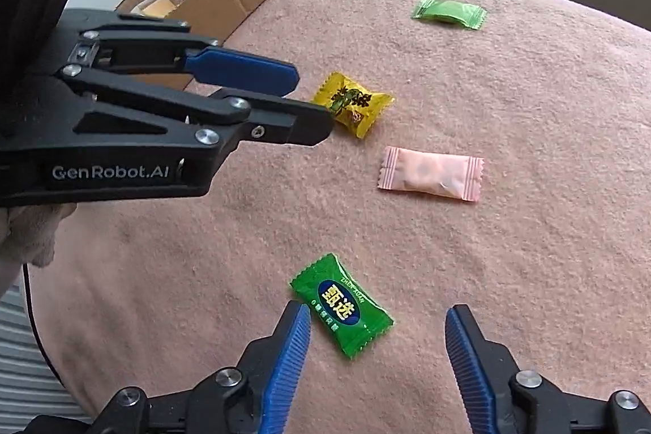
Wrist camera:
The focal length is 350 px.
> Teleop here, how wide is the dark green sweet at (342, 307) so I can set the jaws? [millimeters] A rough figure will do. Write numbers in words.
Twenty-three millimetres.
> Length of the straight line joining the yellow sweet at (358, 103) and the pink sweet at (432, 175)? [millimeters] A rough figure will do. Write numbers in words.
Fifty-eight millimetres.
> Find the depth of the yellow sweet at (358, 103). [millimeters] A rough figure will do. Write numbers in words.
One hundred eighty millimetres.
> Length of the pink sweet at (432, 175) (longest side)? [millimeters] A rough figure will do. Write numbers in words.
Forty-nine millimetres.
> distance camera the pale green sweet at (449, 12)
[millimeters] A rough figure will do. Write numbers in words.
One hundred ninety-six millimetres.
